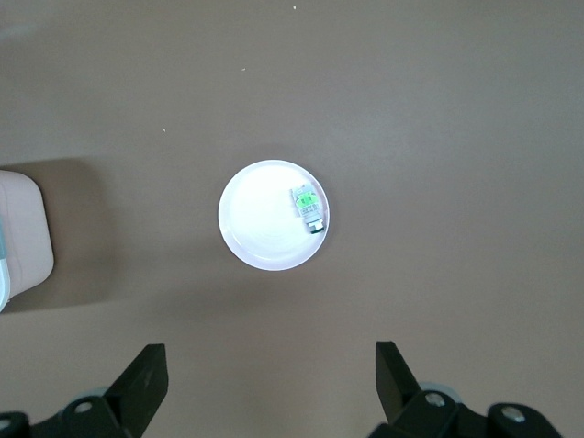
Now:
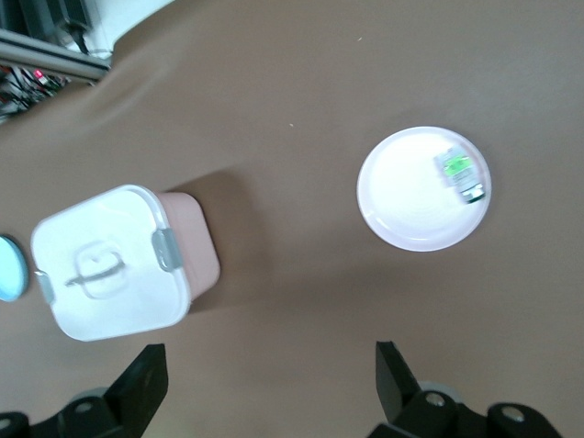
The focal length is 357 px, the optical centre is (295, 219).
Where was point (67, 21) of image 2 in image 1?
out of view
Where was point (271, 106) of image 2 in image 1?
[145, 106]
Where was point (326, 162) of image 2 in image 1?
[193, 173]
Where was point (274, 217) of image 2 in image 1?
[128, 218]
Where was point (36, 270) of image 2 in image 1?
out of view
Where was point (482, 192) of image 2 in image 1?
[322, 226]
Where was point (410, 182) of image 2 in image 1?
[267, 207]
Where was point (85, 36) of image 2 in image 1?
out of view
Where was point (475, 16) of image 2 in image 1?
[337, 82]
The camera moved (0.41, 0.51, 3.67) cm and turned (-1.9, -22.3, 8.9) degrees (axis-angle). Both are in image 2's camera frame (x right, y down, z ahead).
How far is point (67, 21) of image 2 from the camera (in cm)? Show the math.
Match in image 1: out of view, so can't triangulate
Depth by eye ≈ 69.9 cm
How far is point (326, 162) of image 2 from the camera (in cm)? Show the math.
Match in image 1: (193, 173)
Lens distortion: small
With the camera's turn undone = (193, 173) rotated by (1.9, 22.3, -8.9) degrees = (328, 168)
Disparity in y = 168 - 162 = 6 px, too small to triangulate
Depth by eye ≈ 58.6 cm
